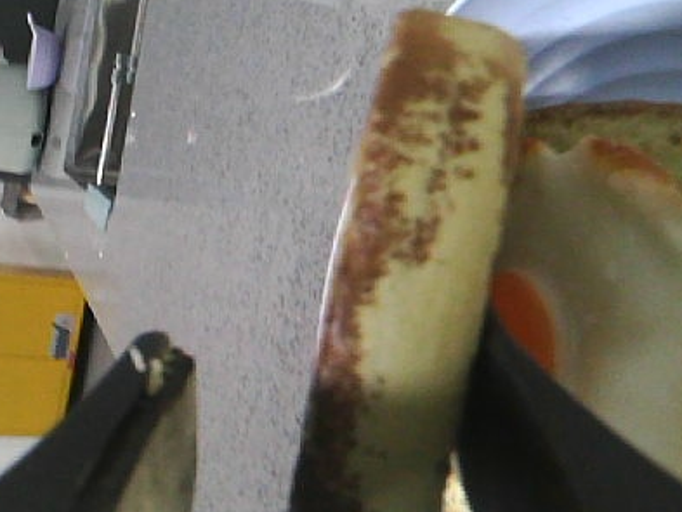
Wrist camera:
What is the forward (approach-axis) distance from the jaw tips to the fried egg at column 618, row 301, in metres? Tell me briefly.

Around 0.043 meters forward.

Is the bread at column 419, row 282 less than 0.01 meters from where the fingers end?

No.

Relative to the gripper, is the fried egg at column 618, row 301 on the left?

No.

